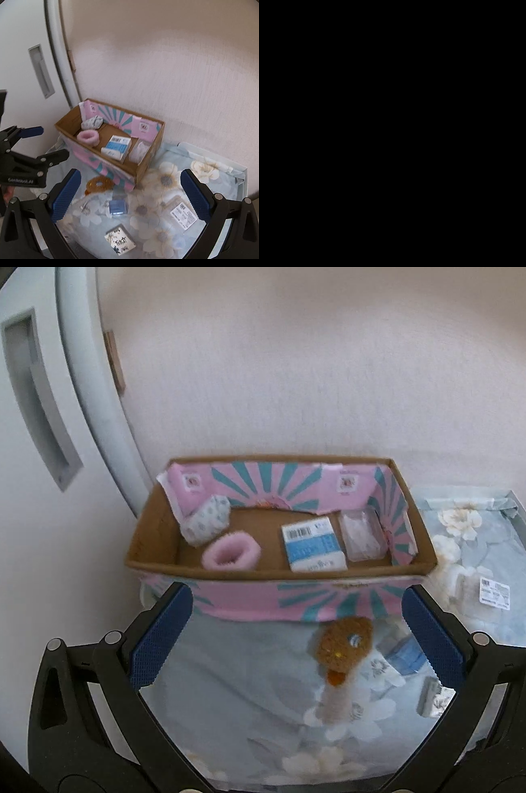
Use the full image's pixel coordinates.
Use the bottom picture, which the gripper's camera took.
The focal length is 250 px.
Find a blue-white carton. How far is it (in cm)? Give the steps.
Position in the image: (312, 548)
Endpoints: (286, 553), (338, 542)
Size in the image = √((338 − 286)² + (553 − 542)²) = 53 px
True size ≈ 6.5 cm
Depth = focal length × true size / size in the image = 250 × 6.5 / 53 = 30.7 cm
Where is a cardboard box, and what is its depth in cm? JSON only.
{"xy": [152, 542], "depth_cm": 25.8}
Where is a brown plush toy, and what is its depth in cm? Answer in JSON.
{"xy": [343, 645], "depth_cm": 24.6}
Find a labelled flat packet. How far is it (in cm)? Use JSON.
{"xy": [494, 592], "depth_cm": 28.3}
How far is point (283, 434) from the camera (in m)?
0.296
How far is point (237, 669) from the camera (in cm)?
23.4
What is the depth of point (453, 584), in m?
0.299
